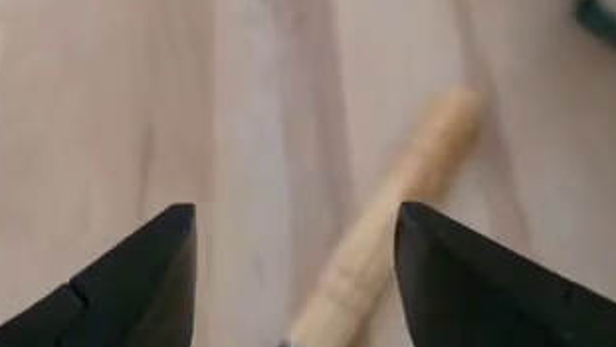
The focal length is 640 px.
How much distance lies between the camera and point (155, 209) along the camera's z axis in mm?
217

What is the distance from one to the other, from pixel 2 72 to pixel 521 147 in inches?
8.04

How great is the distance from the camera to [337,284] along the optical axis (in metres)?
0.185

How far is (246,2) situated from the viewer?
0.247 meters

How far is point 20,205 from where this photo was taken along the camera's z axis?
0.743 ft

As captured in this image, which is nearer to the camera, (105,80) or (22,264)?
(22,264)

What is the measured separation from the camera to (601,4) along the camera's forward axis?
0.198 metres

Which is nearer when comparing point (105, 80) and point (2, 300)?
point (2, 300)

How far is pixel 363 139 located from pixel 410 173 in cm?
2.5

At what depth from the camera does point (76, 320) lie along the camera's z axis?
6.3cm

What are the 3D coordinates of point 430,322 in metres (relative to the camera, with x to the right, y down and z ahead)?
(0.017, 0.021, 0.094)

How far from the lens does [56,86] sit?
0.808ft

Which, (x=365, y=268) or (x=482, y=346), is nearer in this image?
(x=482, y=346)

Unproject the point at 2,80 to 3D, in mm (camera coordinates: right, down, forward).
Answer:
(-129, -39, 253)

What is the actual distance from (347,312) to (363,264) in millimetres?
14

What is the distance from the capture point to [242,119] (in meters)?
0.225

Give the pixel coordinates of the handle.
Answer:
(391, 213)

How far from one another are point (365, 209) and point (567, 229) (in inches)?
2.24
